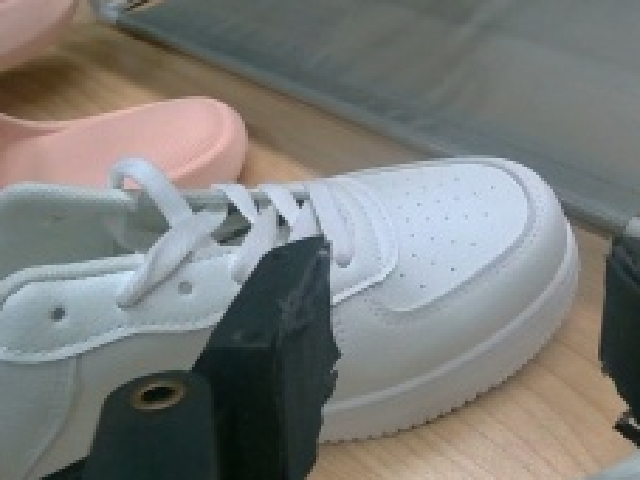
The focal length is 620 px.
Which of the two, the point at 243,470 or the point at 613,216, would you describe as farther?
the point at 613,216

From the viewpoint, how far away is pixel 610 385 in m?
0.218

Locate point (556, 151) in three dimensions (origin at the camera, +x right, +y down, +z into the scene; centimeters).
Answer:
(12.5, -4.7, 31.0)

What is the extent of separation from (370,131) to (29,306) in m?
0.236

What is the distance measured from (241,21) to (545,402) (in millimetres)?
373

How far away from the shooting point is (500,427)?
21.8 cm

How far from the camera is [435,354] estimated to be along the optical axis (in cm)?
20.2

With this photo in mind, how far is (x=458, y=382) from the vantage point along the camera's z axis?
0.212 m

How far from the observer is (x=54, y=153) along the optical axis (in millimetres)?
351

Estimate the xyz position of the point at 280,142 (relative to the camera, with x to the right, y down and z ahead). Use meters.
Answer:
(-0.021, -0.057, 0.367)

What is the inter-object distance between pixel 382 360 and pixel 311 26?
0.321 m

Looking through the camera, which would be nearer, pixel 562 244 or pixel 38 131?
pixel 562 244

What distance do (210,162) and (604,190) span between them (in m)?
0.197

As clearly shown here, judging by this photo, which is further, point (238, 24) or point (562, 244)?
point (238, 24)

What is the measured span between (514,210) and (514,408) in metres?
0.074

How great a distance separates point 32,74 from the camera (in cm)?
48.4

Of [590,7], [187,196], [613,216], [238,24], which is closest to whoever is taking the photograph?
[187,196]

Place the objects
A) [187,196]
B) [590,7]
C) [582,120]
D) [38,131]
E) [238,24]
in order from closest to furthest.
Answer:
[187,196], [582,120], [38,131], [590,7], [238,24]

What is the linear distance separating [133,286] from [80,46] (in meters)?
0.394

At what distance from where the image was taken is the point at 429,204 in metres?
0.219

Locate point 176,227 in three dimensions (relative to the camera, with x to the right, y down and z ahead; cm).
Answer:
(-4.1, -0.4, 18.7)

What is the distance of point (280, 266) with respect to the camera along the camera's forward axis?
3.72 inches

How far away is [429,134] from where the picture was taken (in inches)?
13.42
